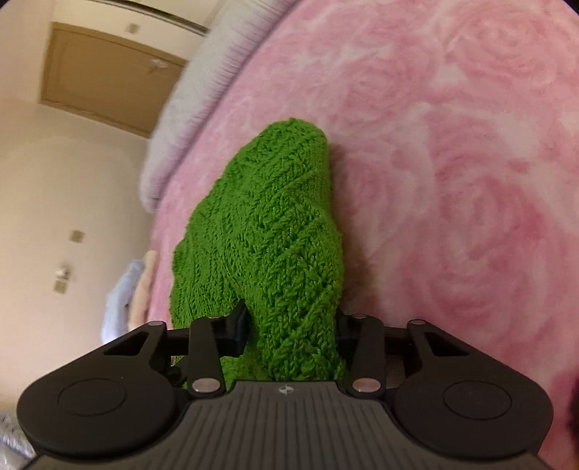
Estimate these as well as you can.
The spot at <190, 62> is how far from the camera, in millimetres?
The camera is 820 mm from the spot at <190, 62>.
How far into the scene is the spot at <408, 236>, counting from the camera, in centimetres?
I'd say 12.8 cm.
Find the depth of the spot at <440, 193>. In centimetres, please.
Estimated at 11.8 cm.
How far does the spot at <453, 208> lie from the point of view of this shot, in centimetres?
About 11.0 cm.
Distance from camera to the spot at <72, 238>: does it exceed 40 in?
yes
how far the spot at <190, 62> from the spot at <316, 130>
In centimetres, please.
Just about 99.2 cm.
